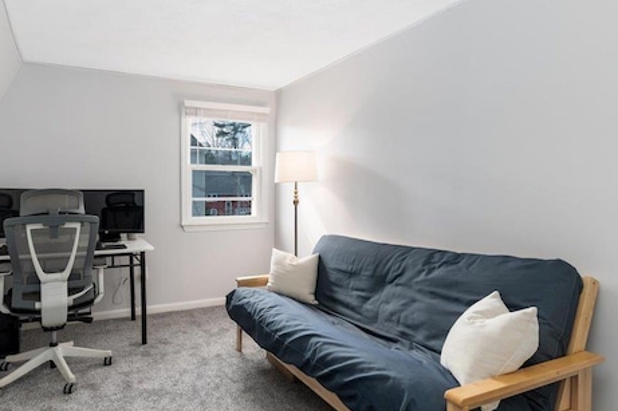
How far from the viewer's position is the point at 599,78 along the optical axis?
6.35 feet

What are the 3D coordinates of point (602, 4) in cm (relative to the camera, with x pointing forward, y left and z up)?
(192, -125, 86)

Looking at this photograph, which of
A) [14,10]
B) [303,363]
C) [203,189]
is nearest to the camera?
[303,363]

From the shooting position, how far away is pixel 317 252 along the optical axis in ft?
10.6

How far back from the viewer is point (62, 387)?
248 cm

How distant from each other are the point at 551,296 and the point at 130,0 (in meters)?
2.62

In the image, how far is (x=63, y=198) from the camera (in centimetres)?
286

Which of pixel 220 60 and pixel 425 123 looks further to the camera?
pixel 220 60

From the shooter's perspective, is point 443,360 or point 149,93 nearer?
point 443,360

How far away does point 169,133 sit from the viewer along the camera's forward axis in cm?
405

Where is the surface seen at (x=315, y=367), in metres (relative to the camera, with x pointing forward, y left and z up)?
(1.94, -0.03, -0.74)

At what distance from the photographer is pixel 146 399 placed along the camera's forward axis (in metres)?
2.38

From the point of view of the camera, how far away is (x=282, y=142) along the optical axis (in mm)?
4450

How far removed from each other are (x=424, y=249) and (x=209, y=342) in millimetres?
1827

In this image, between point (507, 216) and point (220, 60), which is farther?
point (220, 60)

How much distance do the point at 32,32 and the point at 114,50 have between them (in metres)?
0.55

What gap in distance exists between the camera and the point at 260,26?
282cm

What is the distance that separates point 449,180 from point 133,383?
7.57 feet

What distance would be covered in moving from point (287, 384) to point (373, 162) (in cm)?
167

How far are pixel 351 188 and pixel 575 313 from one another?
1.87 metres

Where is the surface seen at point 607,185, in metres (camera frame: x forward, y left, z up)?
(1.91, -1.27, 0.09)

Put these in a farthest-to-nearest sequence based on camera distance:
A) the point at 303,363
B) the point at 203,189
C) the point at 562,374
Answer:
the point at 203,189 > the point at 303,363 > the point at 562,374

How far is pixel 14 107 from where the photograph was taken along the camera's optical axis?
3.40 m
